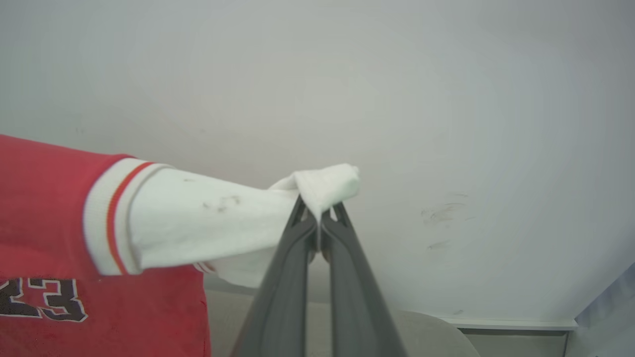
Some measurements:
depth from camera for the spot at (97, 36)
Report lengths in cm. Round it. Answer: 37 cm
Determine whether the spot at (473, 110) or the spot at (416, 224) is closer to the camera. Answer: the spot at (473, 110)
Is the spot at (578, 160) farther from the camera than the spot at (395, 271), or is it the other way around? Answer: the spot at (395, 271)
